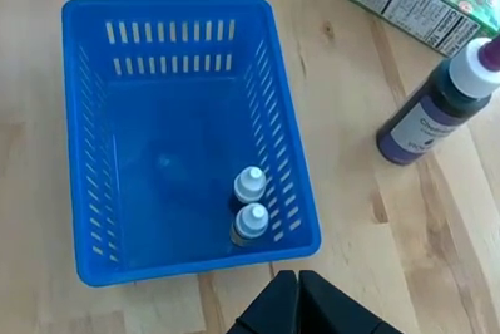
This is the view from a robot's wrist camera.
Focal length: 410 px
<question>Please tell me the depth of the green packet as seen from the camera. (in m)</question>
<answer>0.30</answer>
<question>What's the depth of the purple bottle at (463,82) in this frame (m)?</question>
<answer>0.21</answer>
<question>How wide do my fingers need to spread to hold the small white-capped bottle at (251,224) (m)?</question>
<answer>0.02</answer>
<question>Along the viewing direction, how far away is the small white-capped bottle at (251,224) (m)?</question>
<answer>0.21</answer>
